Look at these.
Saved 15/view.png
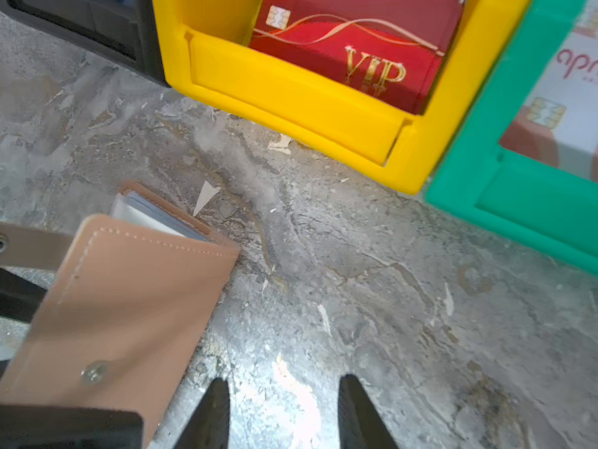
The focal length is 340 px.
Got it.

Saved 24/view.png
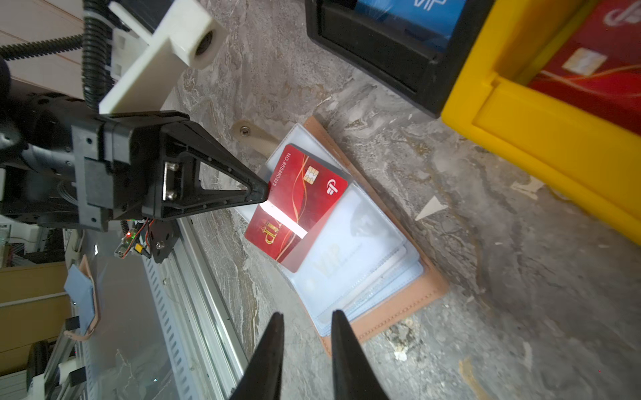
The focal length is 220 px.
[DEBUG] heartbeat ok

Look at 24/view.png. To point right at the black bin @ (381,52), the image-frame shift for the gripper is up.
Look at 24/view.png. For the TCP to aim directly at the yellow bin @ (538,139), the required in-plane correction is 4 in to the right and 3 in up.
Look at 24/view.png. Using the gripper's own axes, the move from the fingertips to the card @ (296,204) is 0 in to the left, 0 in up and 3 in forward.
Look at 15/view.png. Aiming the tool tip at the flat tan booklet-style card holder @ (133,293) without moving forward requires 2 in to the left and 0 in up.
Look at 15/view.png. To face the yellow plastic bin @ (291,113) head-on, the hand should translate 0 in to the right and 2 in up.
